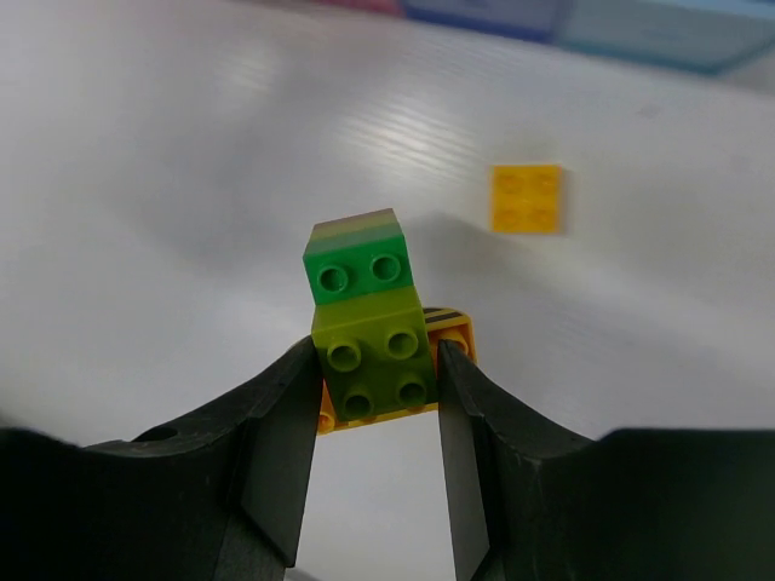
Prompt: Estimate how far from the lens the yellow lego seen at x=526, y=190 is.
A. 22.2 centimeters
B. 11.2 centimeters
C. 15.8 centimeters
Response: A

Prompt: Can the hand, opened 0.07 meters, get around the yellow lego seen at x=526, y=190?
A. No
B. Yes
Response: B

